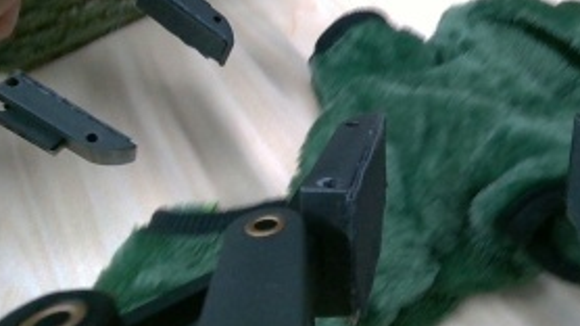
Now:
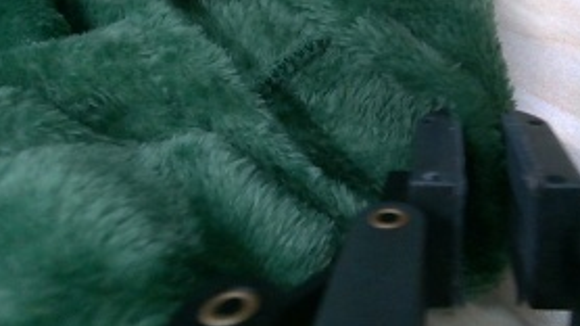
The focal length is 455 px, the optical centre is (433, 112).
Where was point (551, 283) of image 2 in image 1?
on the gripper
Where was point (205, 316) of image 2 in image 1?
on the gripper
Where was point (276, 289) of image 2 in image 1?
on the gripper
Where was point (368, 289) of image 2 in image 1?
on the gripper
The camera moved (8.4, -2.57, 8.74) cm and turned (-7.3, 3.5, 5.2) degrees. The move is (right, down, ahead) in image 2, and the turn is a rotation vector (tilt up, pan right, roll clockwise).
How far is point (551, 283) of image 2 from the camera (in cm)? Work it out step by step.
In image 1: it moves with the camera, so can't triangulate
Depth ≈ 7.3 cm
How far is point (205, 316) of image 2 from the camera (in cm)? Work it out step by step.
In image 1: it moves with the camera, so can't triangulate
Depth ≈ 5.3 cm
